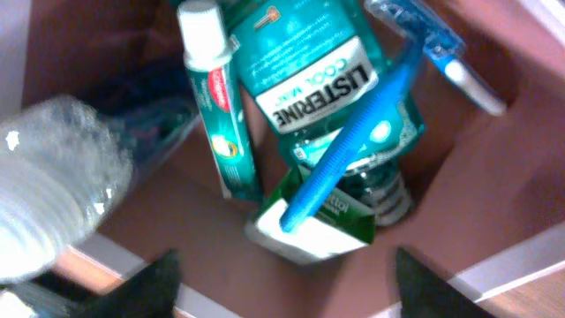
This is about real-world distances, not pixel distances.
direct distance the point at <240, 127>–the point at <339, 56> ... 2.5 inches.
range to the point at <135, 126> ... 4.5 inches.
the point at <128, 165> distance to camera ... 4.1 inches.
